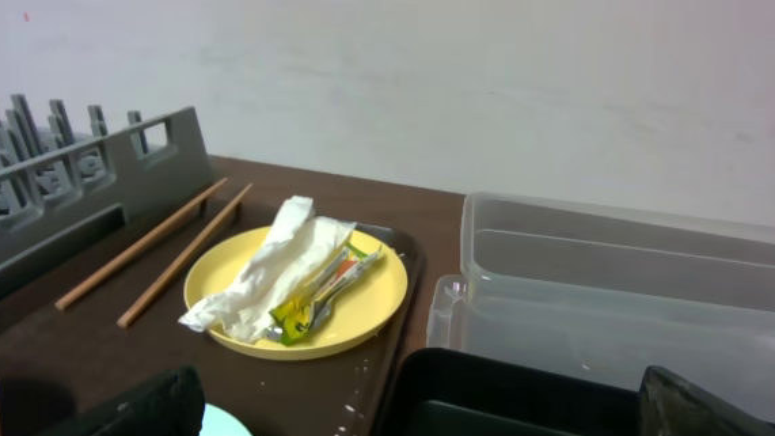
Operator: In an unaltered print of this photo, which half, right or left, should you tell a friend to check for the wooden chopstick seen at <171, 223>?
1) right
2) left
Robot: 2
Operator: The brown tray seen at <67, 360> would end up on which side, left or right, if the picture were turned through 360°?
1) left
2) right
Robot: 1
Operator: What sign is the wooden chopstick seen at <171, 223>'s horizontal offset from centre if rightward counts as positive, negative or positive?
1) negative
2) positive
Robot: 1
